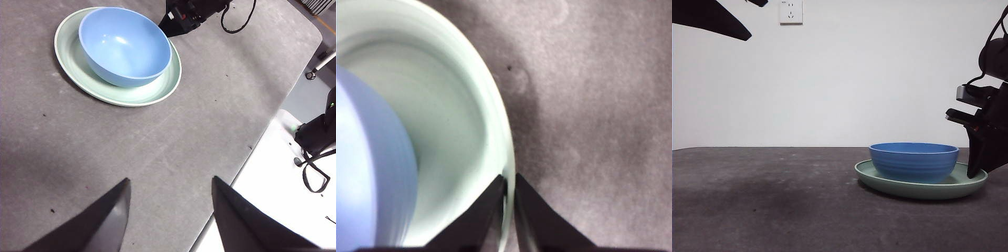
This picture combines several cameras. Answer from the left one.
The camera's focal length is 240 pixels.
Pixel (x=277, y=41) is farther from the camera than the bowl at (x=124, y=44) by 9 inches.
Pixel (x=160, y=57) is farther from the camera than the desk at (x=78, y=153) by 4 inches.
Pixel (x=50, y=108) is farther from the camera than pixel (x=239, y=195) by 9 inches.
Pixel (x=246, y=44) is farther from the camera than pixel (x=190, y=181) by 9 inches.
